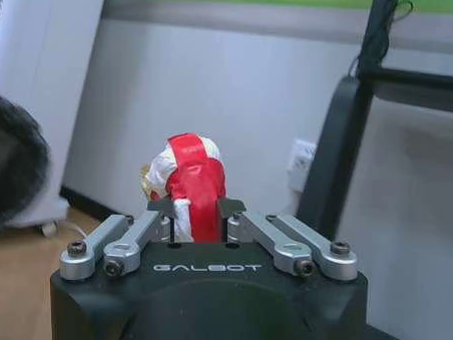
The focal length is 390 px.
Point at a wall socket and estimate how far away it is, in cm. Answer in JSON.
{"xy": [303, 152], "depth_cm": 95.6}
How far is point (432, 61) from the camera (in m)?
0.835
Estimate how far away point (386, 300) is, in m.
0.840
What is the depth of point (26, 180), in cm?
51.9
